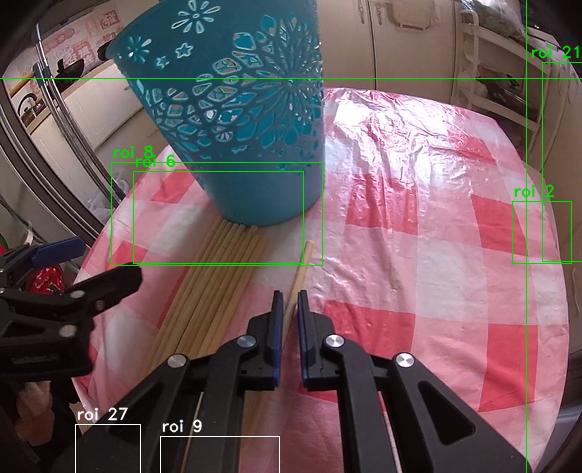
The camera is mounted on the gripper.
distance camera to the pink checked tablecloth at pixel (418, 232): 13.9 cm
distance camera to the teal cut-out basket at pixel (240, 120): 9.2 cm
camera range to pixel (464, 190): 14.9 cm
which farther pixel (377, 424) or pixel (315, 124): pixel (315, 124)
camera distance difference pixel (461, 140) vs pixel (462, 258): 6.5 cm
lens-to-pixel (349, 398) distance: 5.1 cm
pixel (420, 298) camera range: 11.5 cm
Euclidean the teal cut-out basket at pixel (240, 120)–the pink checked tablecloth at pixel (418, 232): 13.3 cm
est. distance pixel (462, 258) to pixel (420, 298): 4.6 cm
